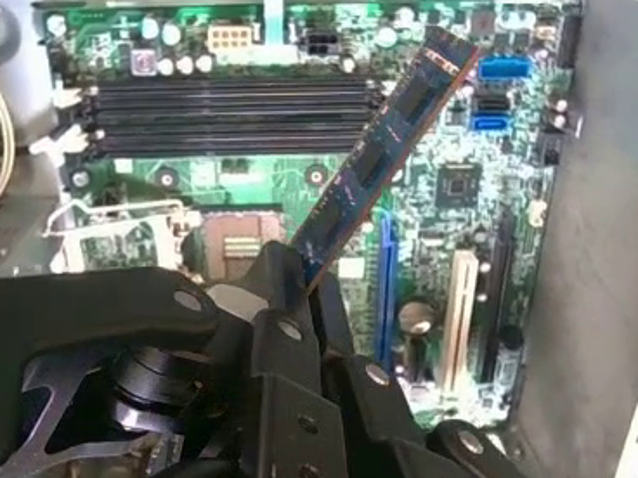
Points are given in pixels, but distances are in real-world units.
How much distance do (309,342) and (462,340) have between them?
0.890 feet

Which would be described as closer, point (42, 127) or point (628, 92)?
point (628, 92)

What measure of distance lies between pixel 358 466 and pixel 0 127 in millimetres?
296

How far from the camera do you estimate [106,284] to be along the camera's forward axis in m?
0.101

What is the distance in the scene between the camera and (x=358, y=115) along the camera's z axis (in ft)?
1.097

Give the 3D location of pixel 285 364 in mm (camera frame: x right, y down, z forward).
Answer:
(-5, 20, 109)

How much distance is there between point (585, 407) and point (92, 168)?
26.7cm

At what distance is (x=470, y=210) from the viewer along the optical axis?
36.4cm

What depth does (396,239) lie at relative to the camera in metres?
0.363

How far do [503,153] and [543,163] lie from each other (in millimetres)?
20

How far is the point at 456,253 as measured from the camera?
37.0 cm

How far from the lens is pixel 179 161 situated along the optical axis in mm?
343

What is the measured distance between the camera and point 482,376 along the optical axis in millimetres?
401

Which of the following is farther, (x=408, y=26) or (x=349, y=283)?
(x=349, y=283)

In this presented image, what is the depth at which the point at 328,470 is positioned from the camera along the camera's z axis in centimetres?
8.2

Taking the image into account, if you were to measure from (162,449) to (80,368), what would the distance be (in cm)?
2.3

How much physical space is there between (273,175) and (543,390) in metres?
0.188

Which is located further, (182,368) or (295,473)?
(182,368)

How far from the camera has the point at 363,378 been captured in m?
0.119

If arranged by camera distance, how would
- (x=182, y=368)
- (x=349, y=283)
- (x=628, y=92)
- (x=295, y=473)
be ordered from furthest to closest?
(x=349, y=283) → (x=628, y=92) → (x=182, y=368) → (x=295, y=473)

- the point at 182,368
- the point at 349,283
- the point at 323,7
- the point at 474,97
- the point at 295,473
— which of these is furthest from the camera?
the point at 349,283

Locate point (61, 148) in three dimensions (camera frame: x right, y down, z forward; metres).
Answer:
(-0.121, -0.043, 0.319)

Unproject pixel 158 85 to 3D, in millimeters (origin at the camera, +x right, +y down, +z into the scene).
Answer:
(-75, -71, 322)
